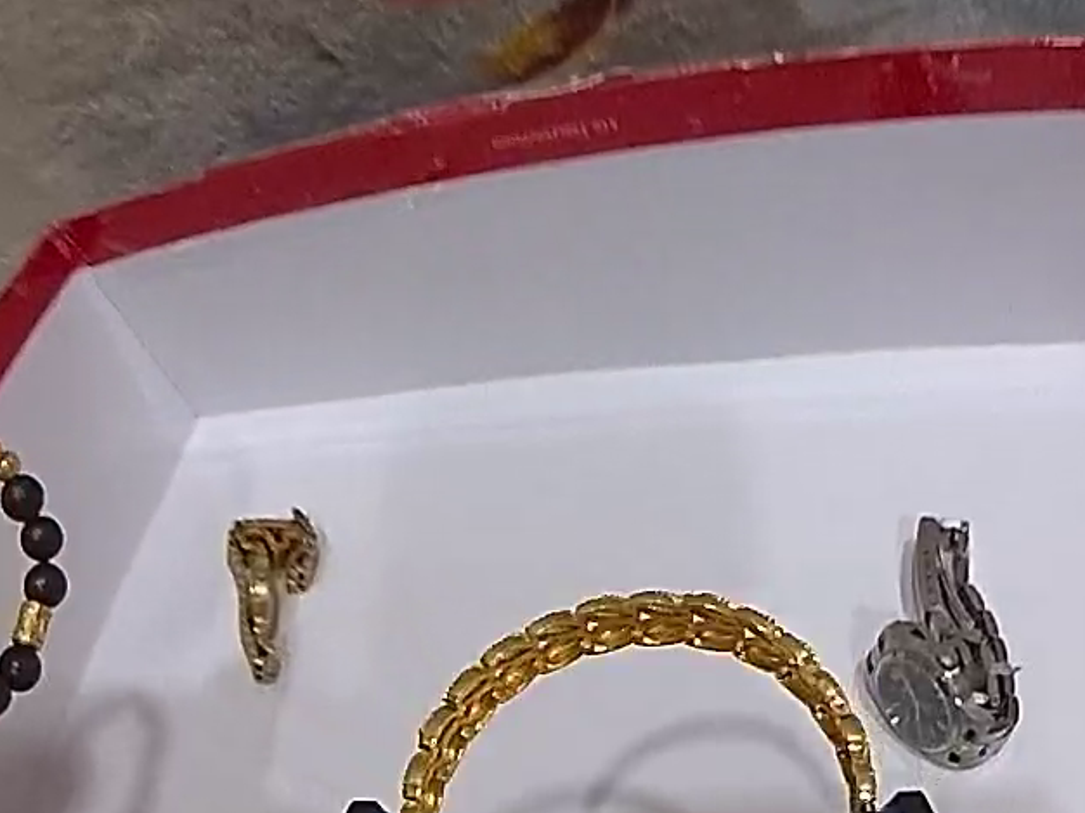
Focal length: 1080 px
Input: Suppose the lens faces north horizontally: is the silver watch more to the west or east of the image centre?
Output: East
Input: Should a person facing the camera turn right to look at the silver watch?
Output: No
